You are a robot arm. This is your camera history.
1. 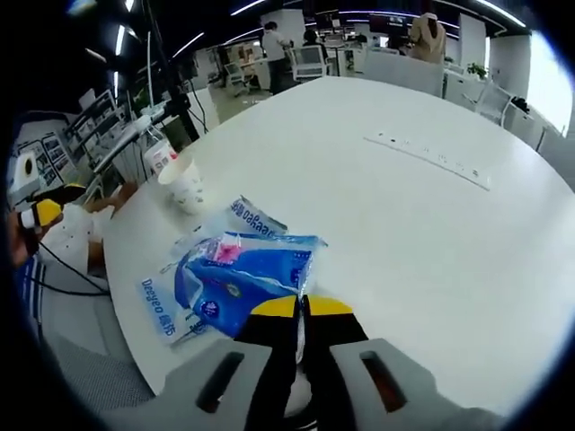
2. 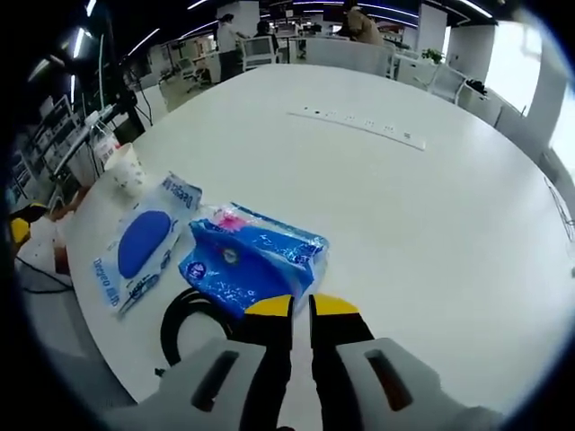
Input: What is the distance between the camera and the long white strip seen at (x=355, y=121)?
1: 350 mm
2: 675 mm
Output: 1
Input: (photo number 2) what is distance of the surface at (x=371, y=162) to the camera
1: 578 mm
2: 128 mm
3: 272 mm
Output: 3
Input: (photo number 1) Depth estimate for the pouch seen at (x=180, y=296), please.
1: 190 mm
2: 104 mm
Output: 1
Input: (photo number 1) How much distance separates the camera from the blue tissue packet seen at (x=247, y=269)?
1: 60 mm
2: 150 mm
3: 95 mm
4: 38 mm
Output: 2
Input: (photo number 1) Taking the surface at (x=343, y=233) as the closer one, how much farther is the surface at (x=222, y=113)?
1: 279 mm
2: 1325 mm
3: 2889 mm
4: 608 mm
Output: 3
